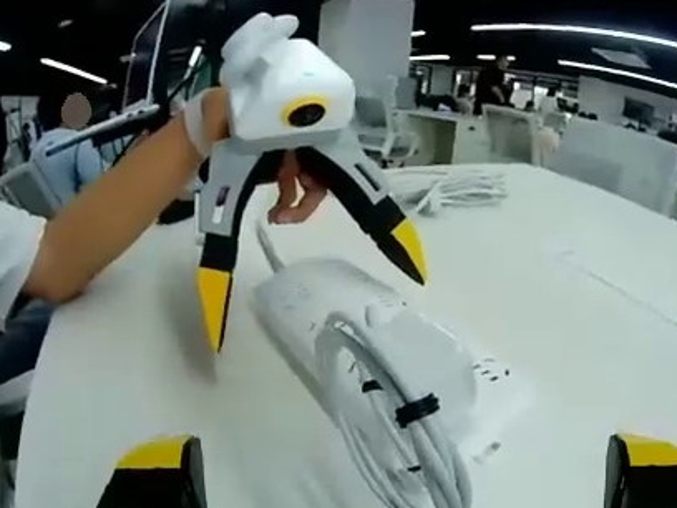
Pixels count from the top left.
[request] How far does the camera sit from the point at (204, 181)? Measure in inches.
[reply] 8.6 in
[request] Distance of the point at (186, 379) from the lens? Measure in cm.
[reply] 21.8 cm
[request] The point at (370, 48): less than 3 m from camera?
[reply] no
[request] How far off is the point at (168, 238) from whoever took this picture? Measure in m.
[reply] 0.455 m
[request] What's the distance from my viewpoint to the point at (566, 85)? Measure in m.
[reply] 3.779 m
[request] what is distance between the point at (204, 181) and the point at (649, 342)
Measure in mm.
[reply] 379 mm
